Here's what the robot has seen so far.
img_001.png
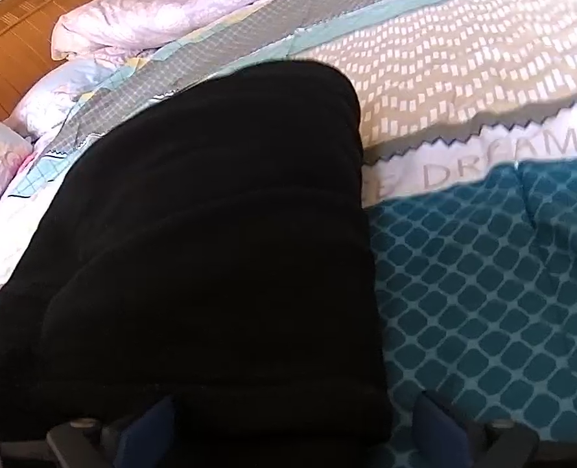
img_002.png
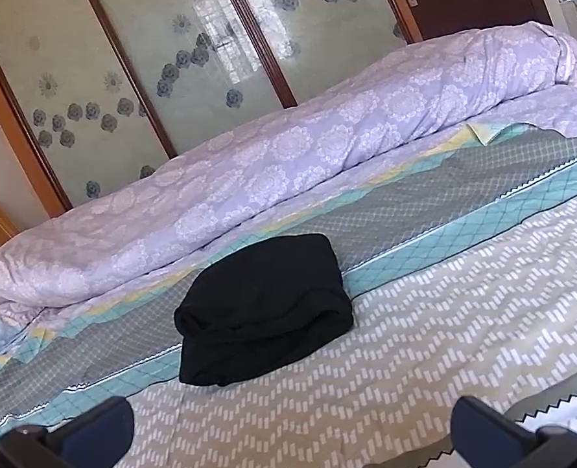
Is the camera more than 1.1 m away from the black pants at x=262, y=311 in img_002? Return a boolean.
false
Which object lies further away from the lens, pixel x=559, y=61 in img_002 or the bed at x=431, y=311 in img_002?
That would be pixel x=559, y=61 in img_002.
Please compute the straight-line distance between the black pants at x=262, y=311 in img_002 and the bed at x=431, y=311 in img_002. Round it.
~0.19 m
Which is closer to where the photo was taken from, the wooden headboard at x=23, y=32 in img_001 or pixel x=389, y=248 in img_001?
Looks like pixel x=389, y=248 in img_001.
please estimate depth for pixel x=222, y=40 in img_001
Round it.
0.78 m from the camera.
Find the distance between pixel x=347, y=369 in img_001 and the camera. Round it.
It's roughly 0.14 m from the lens.
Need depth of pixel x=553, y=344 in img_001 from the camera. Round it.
Maybe 0.15 m.
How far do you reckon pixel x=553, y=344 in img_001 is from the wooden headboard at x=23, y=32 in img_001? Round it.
Around 1.83 m, point to point.
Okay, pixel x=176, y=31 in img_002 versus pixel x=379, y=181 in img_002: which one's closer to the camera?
The closer one is pixel x=379, y=181 in img_002.
